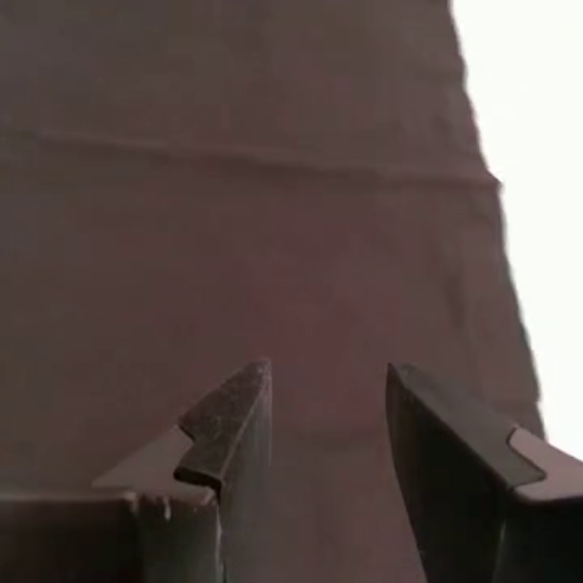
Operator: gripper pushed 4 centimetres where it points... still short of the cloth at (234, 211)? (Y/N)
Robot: Y
